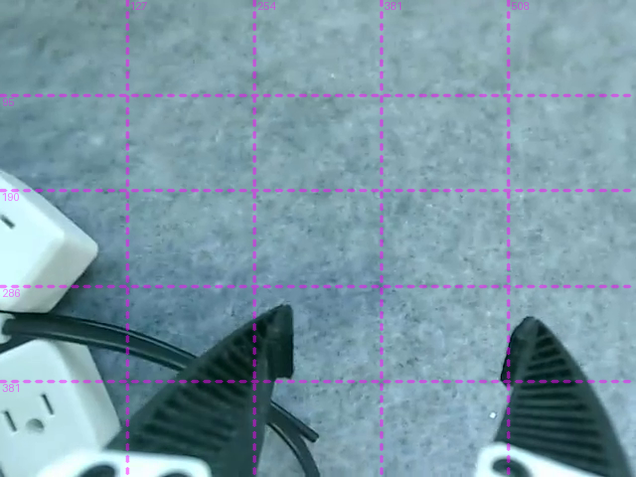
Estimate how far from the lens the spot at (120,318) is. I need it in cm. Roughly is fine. 16
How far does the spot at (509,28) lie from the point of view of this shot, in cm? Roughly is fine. 18
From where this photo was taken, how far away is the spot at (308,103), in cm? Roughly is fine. 18
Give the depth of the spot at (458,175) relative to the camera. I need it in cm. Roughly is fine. 17
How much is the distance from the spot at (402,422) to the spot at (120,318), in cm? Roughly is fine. 11
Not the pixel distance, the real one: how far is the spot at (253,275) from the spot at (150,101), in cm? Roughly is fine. 8
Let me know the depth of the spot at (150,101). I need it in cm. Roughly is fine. 17
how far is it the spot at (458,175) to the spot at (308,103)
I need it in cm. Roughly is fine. 6
